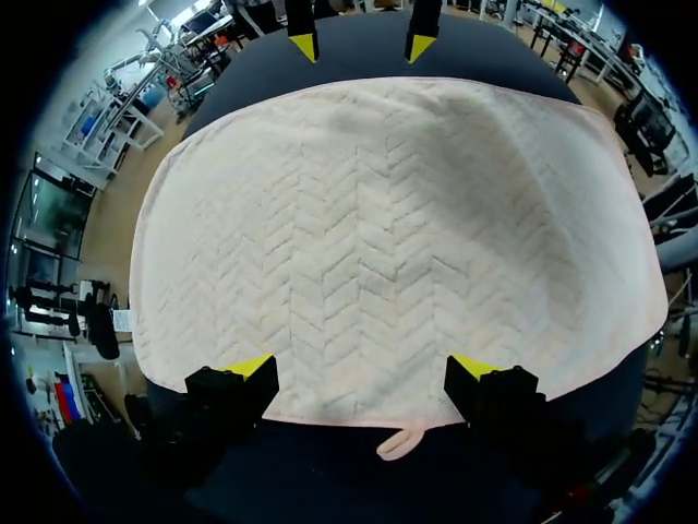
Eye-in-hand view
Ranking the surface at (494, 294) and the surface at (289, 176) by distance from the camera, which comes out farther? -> The surface at (289, 176)
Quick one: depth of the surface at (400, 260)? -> ~153 mm
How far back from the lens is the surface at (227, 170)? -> ~196 mm
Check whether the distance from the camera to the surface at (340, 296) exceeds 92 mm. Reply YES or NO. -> YES
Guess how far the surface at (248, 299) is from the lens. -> ~164 mm
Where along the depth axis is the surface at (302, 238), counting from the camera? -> ~166 mm
